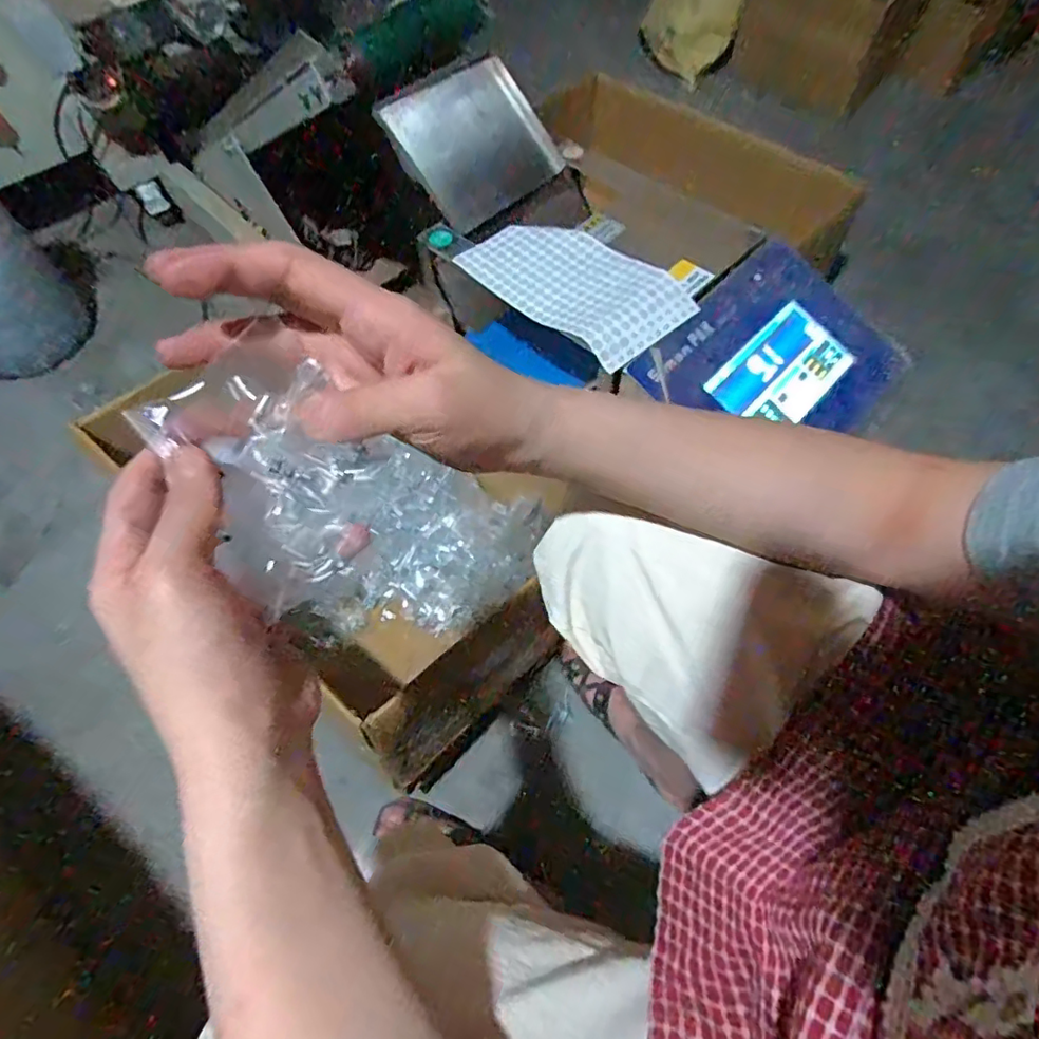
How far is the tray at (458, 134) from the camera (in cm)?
70.7
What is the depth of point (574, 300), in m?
0.603
